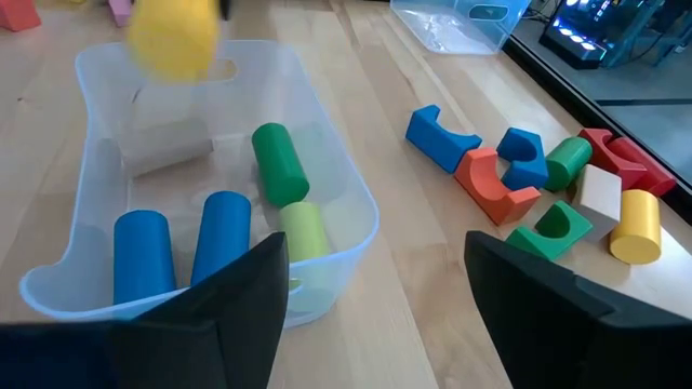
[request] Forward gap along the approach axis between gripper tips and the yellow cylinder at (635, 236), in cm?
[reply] 13.9 centimeters
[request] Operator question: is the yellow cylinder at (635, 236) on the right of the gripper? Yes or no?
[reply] yes
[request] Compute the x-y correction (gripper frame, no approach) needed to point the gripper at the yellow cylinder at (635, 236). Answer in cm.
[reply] right 20.3 centimeters, down 6.5 centimeters
